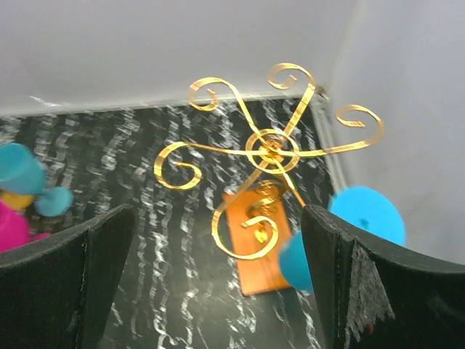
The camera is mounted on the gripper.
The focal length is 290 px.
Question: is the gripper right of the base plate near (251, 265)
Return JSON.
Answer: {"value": false}

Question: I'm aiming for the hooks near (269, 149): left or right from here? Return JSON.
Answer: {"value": "right"}

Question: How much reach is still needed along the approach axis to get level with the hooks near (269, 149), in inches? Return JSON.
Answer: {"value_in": 5.5}

